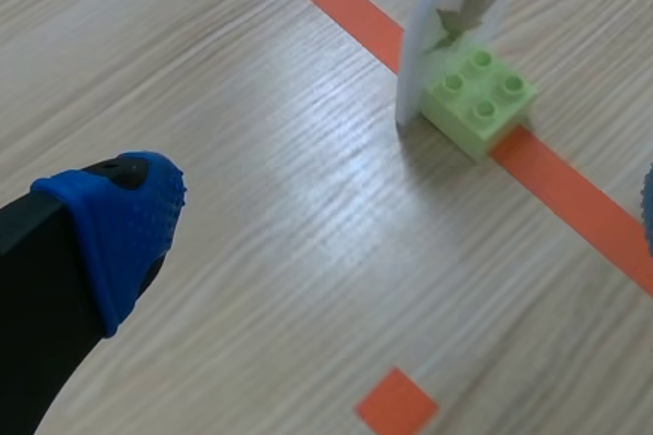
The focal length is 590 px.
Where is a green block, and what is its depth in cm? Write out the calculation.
Position in the image: (476, 101)
Edge pixels: (446, 133), (507, 67)
Size in pixels = sqrt((507 - 446)^2 + (133 - 67)^2) = 90 px
Physical size: about 3.5 cm
Distance = focal length * physical size / size in pixels = 590 * 3.5 / 90 = 22.9 cm
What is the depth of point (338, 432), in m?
0.191
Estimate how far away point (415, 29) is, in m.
0.193
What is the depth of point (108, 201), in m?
0.089
